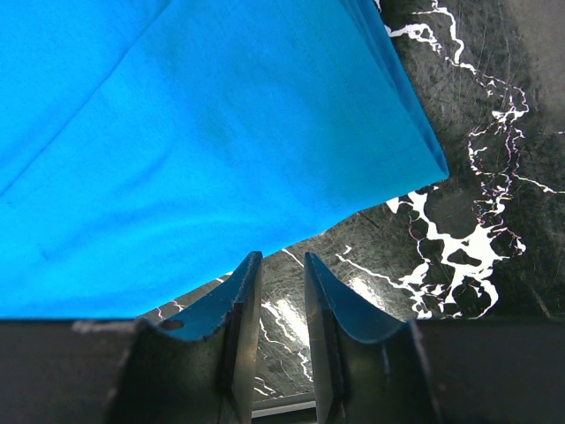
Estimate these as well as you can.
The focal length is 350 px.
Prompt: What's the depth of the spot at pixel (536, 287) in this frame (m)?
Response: Its depth is about 0.189 m.

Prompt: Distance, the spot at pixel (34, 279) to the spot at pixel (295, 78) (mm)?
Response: roughly 244 mm

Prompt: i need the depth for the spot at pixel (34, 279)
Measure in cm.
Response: The depth is 25.5 cm.

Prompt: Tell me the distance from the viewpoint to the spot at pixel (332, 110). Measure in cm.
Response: Somewhere near 15.1 cm.

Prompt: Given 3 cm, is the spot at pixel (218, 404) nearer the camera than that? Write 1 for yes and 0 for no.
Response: 0

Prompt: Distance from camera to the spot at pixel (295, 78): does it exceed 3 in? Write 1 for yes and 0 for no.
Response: 1

